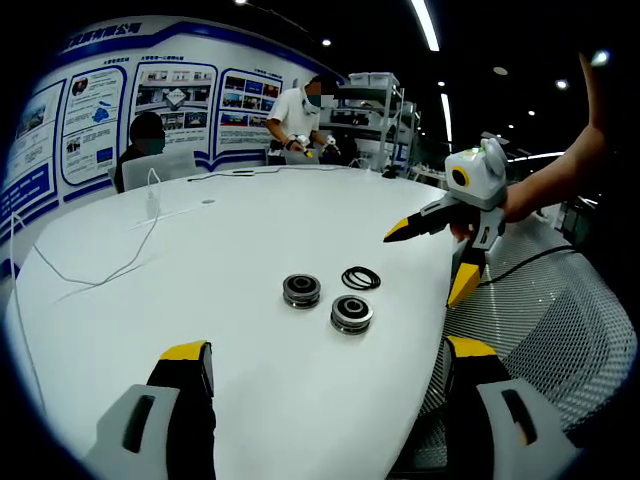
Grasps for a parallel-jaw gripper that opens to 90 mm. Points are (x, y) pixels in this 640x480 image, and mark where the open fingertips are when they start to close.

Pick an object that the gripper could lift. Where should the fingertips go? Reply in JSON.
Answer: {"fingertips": [[321, 310], [379, 324]]}

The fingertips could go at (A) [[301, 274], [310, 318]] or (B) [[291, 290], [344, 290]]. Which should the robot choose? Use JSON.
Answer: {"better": "A", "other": "finger_hits_object"}

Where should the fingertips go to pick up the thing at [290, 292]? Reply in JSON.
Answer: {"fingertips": [[273, 292], [328, 296]]}

